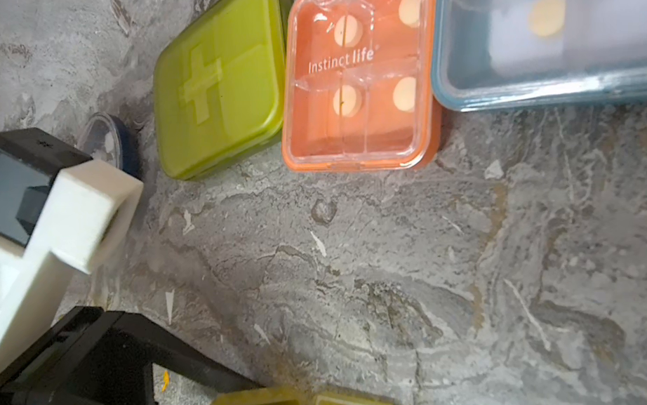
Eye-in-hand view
Of the two, point (x=249, y=59) and point (x=467, y=319), the one nearest the camera is point (x=467, y=319).
The distance separating point (x=631, y=272) and point (x=467, y=319) is roughly 51 millimetres.
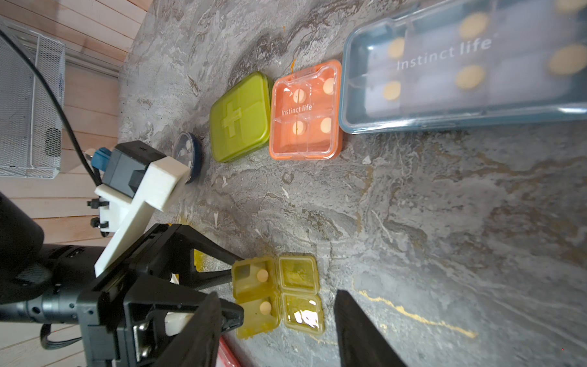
The distance separating point (x=307, y=305) and point (x=305, y=237) is roughly 53 millimetres.
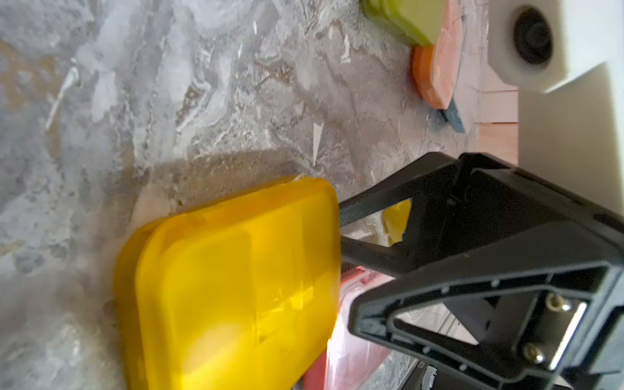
The distance separating point (x=191, y=91) and point (x=191, y=280) is roughly 54 millimetres.
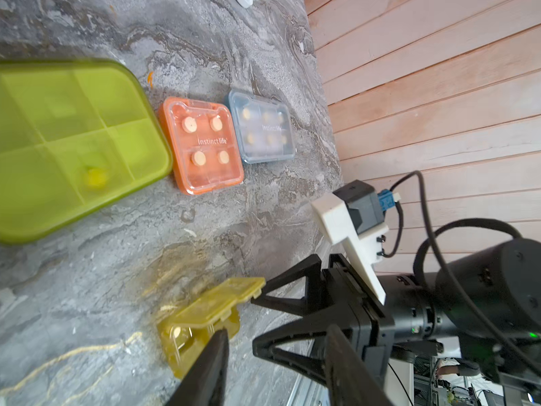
The distance separating point (x=156, y=93) and point (x=116, y=186) is roughly 84 millimetres.
